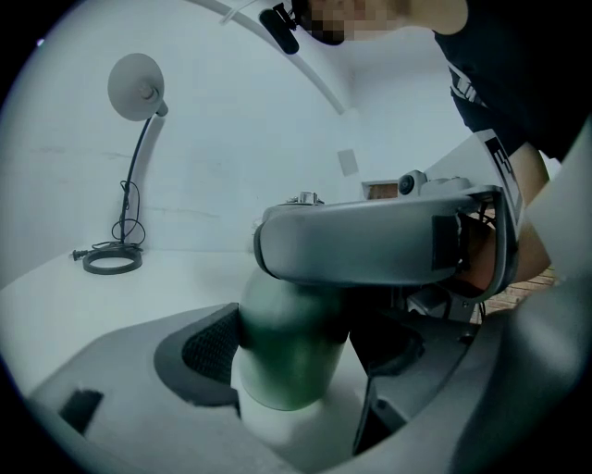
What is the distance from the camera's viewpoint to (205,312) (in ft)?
0.247

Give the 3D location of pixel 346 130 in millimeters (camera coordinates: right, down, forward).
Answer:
(479, -1014, 1106)

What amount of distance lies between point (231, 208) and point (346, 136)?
1.242 m

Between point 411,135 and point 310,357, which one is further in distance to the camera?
point 411,135

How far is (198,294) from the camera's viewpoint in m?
0.451

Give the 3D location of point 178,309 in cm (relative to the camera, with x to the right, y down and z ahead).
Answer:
(-43.7, 27.0, 38.9)

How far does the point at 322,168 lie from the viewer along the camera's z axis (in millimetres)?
956

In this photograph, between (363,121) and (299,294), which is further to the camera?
(363,121)

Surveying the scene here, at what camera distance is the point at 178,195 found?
38.7 centimetres

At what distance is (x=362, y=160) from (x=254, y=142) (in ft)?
3.321

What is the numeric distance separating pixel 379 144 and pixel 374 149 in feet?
0.225

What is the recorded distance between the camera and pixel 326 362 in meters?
0.083

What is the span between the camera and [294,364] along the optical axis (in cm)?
7.8

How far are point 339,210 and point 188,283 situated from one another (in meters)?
0.591

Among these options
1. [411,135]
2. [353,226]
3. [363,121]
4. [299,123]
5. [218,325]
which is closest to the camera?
[353,226]

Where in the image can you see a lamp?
[133, 88]

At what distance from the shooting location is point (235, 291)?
56.8cm

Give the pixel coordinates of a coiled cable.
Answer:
(112, 262)

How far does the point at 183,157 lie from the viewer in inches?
14.67
